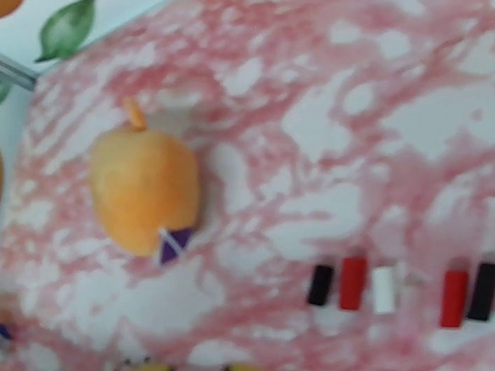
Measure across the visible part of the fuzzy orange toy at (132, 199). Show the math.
Actual size ≈ 10.2 cm
Opposite edges: (106, 231), (182, 142)
Apparent size = √((182 - 106)² + (231 - 142)²) = 117 px
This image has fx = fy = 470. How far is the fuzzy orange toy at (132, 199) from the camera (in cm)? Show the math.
Distance = focal length · actual size / apparent size = 470 · 10.2 / 117 = 41.0 cm
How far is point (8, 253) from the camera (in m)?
0.69
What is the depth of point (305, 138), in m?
0.39
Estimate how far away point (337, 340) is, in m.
0.30
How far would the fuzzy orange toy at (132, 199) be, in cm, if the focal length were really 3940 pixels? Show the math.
Distance = focal length · actual size / apparent size = 3940 · 10.2 / 117 = 343.5 cm
